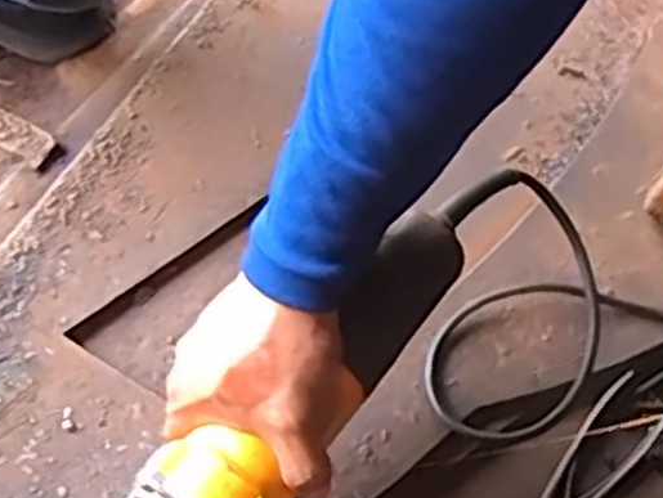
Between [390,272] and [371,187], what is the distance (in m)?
0.097

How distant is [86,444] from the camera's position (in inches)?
21.48

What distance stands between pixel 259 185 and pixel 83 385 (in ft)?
0.595

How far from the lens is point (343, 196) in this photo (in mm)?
418

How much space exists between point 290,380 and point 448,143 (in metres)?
0.130

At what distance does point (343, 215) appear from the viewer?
1.385ft

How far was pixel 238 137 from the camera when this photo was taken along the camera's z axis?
0.652 meters

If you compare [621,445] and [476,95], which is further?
[621,445]

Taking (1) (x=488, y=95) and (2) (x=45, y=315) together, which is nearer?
(1) (x=488, y=95)

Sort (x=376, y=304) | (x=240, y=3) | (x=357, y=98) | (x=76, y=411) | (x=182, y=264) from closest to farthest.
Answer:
(x=357, y=98), (x=376, y=304), (x=76, y=411), (x=182, y=264), (x=240, y=3)

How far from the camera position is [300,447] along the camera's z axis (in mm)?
442

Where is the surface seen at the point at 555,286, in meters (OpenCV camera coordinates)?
(0.147, 0.025, 0.633)

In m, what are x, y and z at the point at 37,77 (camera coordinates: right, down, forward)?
(-0.223, -0.130, 0.704)

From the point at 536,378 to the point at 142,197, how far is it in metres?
0.283

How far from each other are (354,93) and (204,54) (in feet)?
0.988

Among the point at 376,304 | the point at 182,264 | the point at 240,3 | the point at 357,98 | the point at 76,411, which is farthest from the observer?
the point at 240,3

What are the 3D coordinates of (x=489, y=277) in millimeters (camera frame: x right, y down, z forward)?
(105, 19, 635)

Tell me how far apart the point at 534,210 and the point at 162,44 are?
0.969 feet

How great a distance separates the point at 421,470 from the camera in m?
0.571

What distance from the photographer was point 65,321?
57.5 cm

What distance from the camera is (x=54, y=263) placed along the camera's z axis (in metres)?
0.592

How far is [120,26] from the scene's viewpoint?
71.7 cm

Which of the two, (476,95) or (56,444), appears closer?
(476,95)
